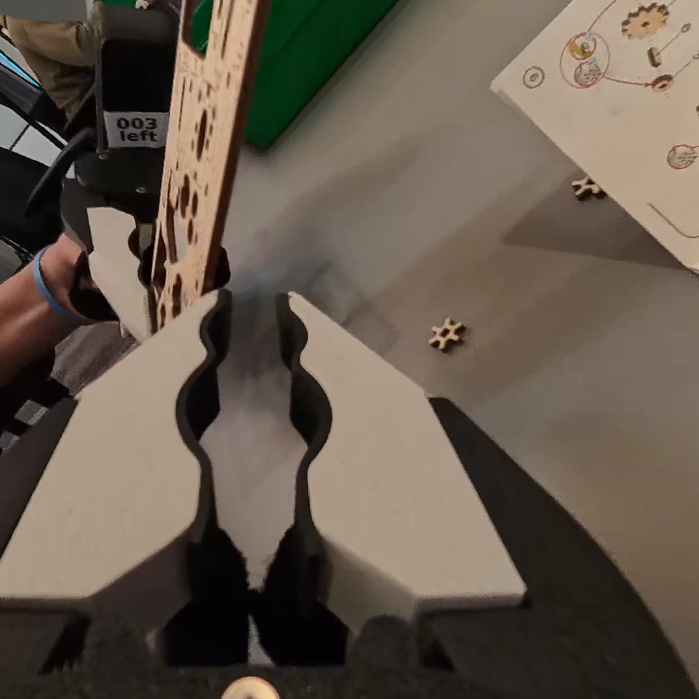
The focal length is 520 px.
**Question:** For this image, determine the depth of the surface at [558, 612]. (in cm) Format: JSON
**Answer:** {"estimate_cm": 6.7}

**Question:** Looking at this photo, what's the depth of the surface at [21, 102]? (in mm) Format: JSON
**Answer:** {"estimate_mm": 1651}

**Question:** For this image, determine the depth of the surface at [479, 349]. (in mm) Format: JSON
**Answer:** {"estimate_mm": 226}

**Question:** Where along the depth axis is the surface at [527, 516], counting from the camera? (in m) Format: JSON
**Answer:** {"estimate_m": 0.079}

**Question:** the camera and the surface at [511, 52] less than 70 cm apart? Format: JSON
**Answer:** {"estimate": true}

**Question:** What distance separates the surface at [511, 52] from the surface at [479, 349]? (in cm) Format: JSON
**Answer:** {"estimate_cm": 20.4}

